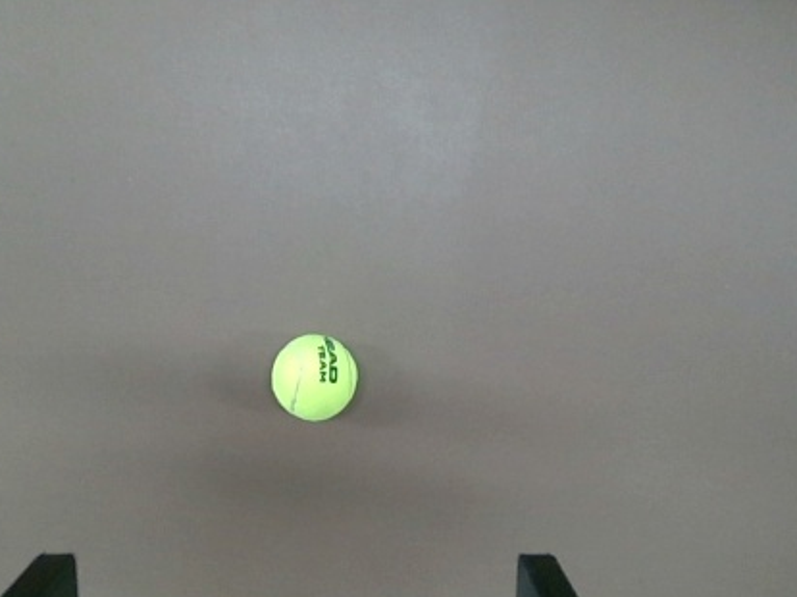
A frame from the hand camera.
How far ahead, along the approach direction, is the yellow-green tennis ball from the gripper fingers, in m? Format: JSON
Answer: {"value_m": 0.388}
